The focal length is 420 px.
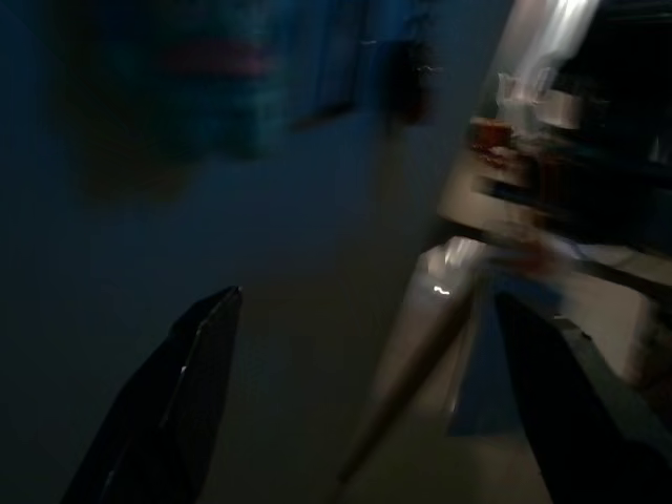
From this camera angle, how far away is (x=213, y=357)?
8.8 centimetres

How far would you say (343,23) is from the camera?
0.24 metres

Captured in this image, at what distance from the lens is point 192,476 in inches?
2.83

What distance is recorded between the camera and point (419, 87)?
31.2cm

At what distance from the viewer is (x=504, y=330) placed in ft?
0.34

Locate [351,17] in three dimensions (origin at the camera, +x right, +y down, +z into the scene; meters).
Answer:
(0.009, -0.142, 0.247)

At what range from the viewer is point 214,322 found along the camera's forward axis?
9.0 cm

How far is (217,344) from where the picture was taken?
9.2 centimetres

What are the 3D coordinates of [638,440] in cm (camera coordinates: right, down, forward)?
(4.6, 2.8, 6.2)

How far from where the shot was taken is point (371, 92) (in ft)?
1.00

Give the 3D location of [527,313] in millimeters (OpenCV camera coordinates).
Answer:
(43, 13, 94)

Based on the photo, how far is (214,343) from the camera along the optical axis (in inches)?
3.52
